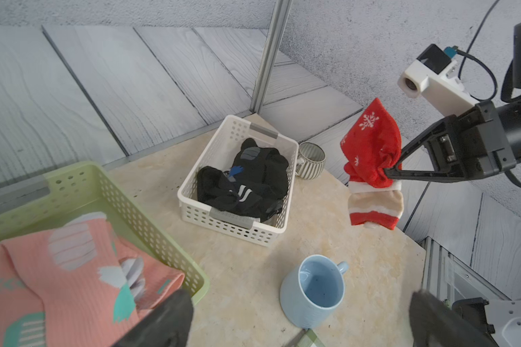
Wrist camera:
The distance from the camera to the white perforated plastic basket located at (232, 231) is 0.456 m.
Along its longest axis, the fluffy red snowflake sock located at (371, 143) measures 0.143 m.
The fluffy red snowflake sock located at (371, 143) appears at a camera distance of 0.270 m.
